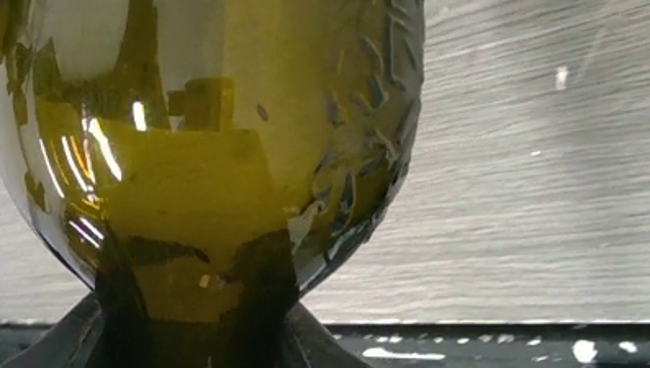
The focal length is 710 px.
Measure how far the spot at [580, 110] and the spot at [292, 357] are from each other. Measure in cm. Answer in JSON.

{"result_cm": 21.1}

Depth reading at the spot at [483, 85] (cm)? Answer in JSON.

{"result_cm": 30.0}

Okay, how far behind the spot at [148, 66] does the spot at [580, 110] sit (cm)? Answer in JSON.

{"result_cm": 18.7}

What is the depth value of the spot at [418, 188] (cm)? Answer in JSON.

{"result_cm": 32.4}

